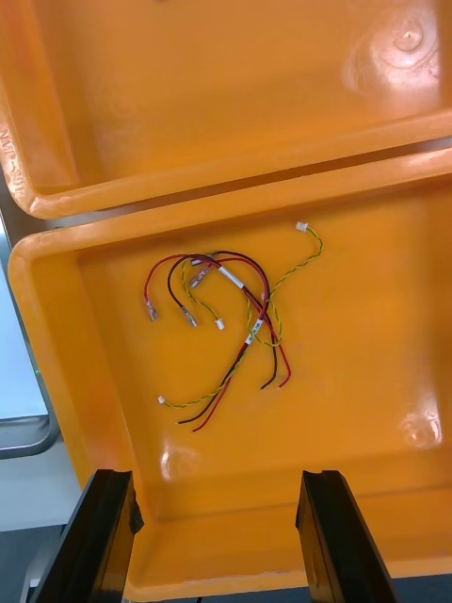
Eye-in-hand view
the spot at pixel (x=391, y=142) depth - 0.211 m.
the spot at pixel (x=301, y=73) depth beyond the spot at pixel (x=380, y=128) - 0.052 m.
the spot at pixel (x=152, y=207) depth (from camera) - 0.238 m.
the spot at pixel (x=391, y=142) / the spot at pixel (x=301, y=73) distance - 0.096 m.
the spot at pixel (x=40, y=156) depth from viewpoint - 0.241 m.
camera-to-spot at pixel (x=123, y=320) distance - 0.313 m.
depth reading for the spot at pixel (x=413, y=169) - 0.214 m.
